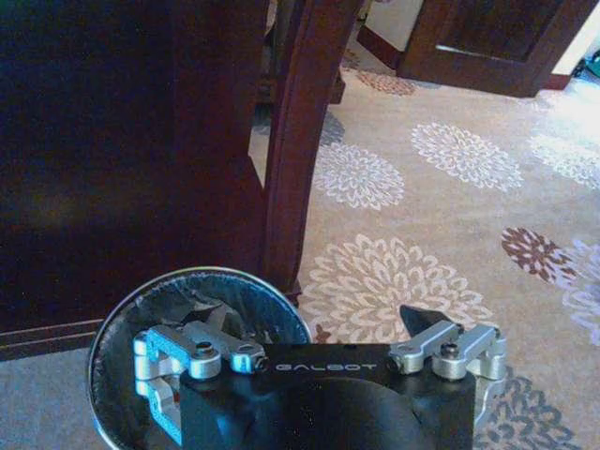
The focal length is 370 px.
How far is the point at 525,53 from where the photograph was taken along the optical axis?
182.8 centimetres

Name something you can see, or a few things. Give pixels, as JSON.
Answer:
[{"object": "round trash bin", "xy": [187, 310]}]
